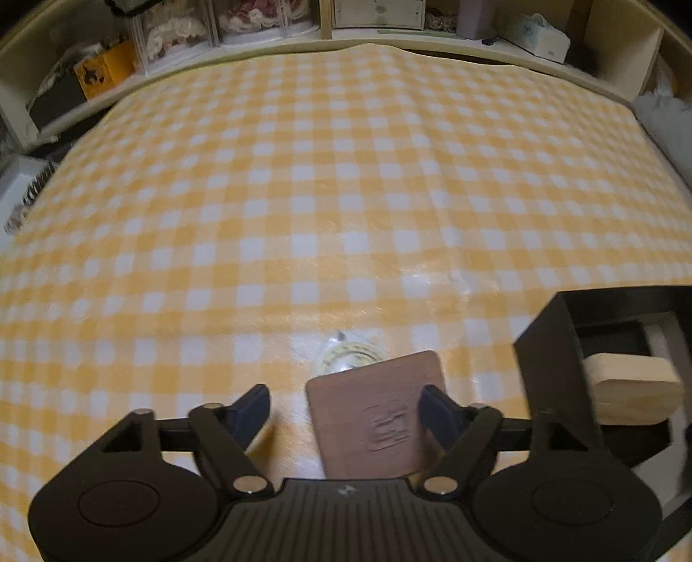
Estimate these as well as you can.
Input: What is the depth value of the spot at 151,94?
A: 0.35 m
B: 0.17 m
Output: A
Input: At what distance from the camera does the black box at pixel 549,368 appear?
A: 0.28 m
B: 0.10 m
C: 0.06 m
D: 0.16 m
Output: D
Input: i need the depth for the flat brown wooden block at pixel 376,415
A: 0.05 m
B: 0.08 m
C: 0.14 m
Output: C
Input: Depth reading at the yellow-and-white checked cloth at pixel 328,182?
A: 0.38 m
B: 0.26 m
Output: B
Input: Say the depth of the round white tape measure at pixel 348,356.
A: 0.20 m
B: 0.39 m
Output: A
